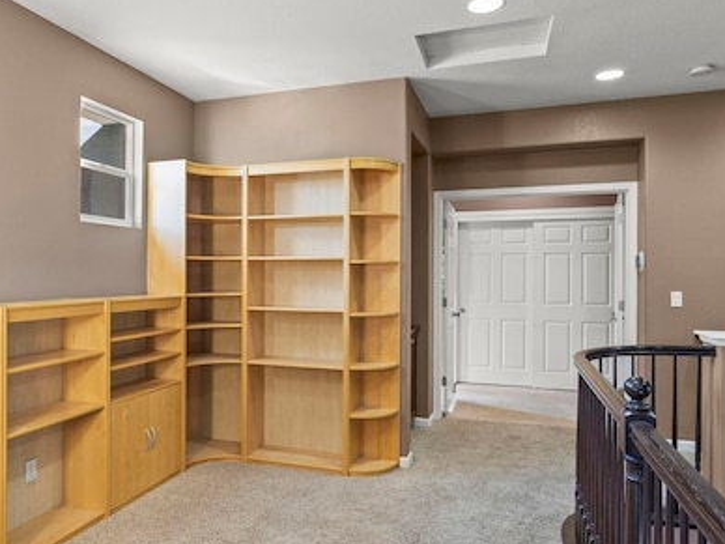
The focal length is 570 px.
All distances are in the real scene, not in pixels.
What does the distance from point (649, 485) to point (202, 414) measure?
3.59m

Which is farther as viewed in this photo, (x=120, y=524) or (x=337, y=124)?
(x=337, y=124)

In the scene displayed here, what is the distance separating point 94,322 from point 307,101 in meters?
2.27

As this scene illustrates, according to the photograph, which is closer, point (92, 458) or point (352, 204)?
point (92, 458)

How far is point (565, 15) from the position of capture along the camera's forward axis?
318cm

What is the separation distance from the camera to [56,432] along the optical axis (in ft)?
10.3

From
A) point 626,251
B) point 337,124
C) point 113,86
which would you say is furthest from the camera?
point 626,251

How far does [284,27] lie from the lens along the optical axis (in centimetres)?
321

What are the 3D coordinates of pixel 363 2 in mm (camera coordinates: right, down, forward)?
(-3, -1420, 2949)

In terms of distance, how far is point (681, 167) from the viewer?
4.67 meters

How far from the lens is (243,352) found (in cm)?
406

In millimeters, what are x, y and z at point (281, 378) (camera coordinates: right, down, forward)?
(-632, 807, 4295)

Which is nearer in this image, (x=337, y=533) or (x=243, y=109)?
(x=337, y=533)

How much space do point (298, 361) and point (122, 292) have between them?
130 centimetres

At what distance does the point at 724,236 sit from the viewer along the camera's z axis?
4.59 meters

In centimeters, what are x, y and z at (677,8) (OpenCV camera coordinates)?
(166, -140, 313)

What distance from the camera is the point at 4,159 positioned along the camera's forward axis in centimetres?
277

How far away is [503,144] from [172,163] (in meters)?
2.83

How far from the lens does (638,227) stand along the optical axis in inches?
195

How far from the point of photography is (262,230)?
430 centimetres

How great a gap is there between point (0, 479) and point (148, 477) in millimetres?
1139

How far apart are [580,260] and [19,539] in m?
6.01

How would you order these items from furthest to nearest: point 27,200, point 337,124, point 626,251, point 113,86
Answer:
point 626,251 → point 337,124 → point 113,86 → point 27,200
